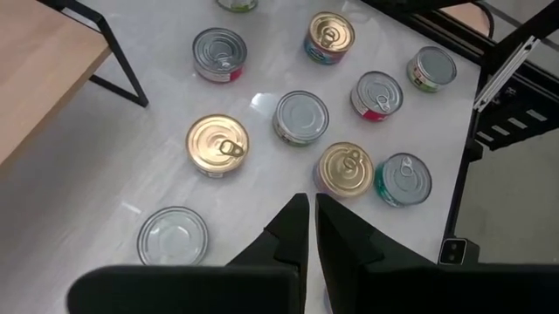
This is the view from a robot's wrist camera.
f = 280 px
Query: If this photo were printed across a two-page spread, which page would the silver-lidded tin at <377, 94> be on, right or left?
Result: Right
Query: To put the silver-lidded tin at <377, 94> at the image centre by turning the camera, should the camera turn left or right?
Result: Right
